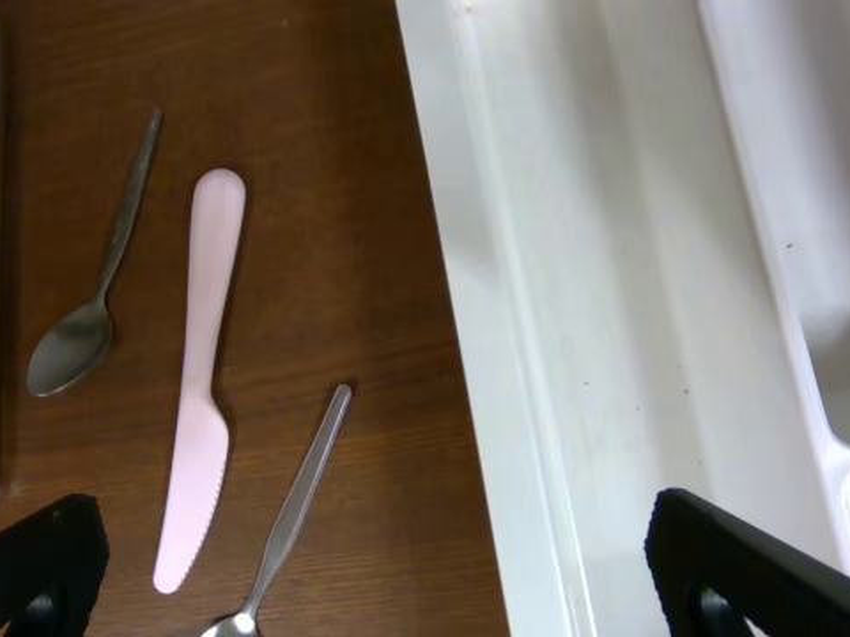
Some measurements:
Want the small spoon at (77, 345) closer to the image centre? Push it from which side, left or right?

left

If this photo were printed as a transparency, would the small spoon at (77, 345) appear on the left or right when viewed face-down?

right

